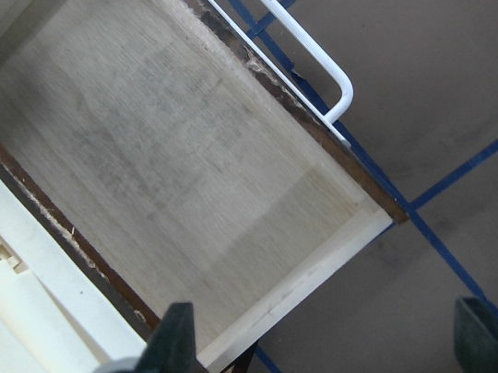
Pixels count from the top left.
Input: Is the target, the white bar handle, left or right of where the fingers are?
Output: left
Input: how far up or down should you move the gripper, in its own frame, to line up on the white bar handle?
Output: up 14.7 cm
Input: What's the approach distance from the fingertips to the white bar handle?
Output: 14.4 cm
